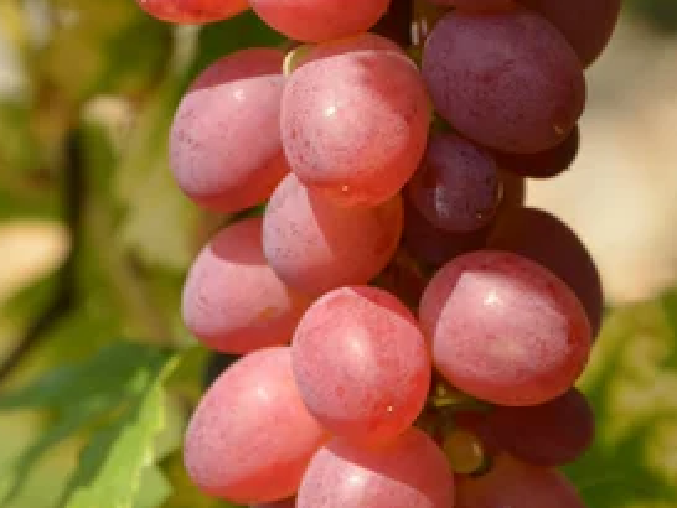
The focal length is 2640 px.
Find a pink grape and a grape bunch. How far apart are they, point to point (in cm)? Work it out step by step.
Pink grape: at (504, 328), depth ≈ 39.0 cm
Grape bunch: at (373, 63), depth ≈ 39.4 cm
Gap in the image plane ≈ 4.4 cm
Depth gap = 39.4 − 39.0 = 0.4 cm
Distance = √(gap in the image plane² + depth gap²) = √(4.4² + 0.4²) = 4.4 cm
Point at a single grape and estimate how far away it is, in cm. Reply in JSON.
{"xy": [355, 120], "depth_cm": 38.5}
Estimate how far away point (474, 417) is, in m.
0.420
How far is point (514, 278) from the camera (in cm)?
39.5
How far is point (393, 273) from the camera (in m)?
0.421
